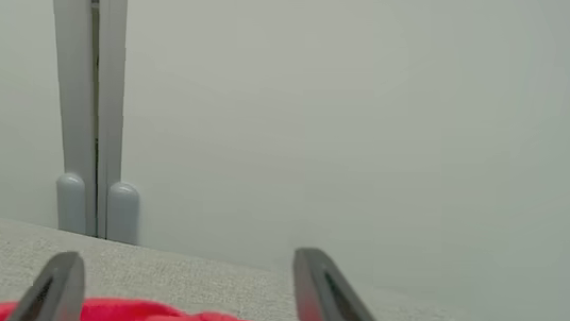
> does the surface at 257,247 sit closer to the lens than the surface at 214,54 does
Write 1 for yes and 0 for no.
0
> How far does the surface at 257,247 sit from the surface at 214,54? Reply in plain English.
I'd say 24.5 centimeters.
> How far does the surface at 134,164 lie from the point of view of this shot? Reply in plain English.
Approximately 62.0 centimeters.
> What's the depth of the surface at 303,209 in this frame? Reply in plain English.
Roughly 63.6 centimeters from the viewpoint.
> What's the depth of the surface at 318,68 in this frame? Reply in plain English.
55.9 centimeters or so.
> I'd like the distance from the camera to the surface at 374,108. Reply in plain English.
Looks like 57.8 centimeters.
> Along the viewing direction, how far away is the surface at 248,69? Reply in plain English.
It's about 56.2 centimeters away.
